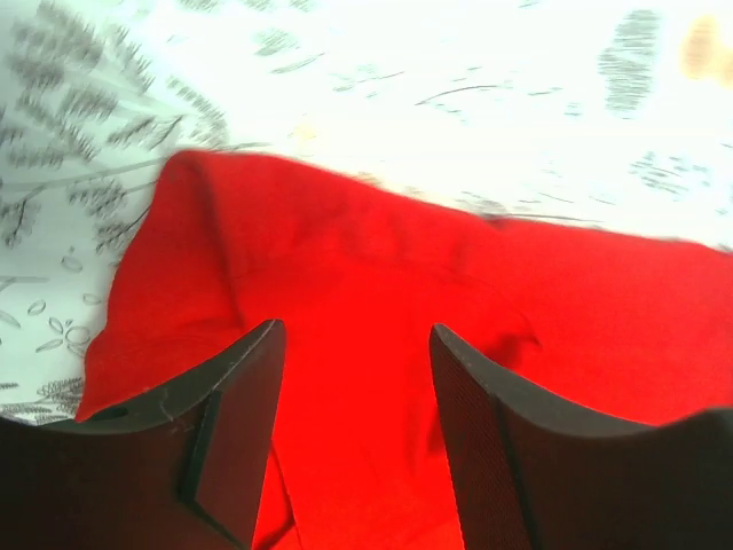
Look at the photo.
closer: the surface at column 321, row 518 or the surface at column 251, row 69 = The surface at column 251, row 69
the surface at column 510, row 187 z-depth = 245 mm
Euclidean the surface at column 537, row 141–the surface at column 210, row 343 = 197 mm
sensor-to-surface at column 210, row 343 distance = 194 mm
the surface at column 520, row 284 distance from the surface at column 343, row 512 = 170 mm
depth at the surface at column 537, row 141 = 242 mm
